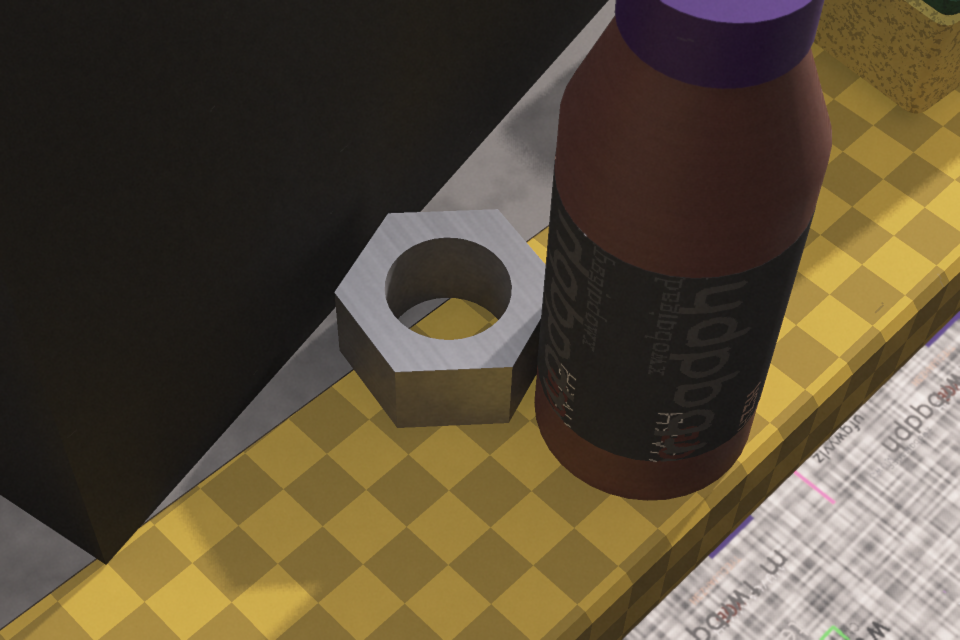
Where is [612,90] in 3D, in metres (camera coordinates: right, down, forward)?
(0.020, -0.035, 0.250)

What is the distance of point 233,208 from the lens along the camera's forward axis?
0.29m

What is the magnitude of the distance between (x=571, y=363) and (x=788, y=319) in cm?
7.0

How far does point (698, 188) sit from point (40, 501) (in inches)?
5.44

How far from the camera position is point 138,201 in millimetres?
260

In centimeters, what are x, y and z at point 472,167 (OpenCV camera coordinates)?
(-0.2, -3.4, 37.0)

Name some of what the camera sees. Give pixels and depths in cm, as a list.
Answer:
- bottle (676, 237): 25.6 cm

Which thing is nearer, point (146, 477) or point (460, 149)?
point (146, 477)

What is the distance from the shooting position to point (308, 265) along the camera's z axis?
0.33 m

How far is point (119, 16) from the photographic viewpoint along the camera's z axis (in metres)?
0.23

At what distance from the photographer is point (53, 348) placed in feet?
0.85

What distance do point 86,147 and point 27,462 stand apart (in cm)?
7.7

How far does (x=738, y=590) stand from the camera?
1214mm

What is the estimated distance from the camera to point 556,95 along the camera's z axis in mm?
383

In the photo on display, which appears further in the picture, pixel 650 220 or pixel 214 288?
pixel 214 288

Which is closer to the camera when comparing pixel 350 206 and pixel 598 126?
pixel 598 126

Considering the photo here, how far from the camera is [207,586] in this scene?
31.0cm

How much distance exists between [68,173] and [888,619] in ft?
3.46
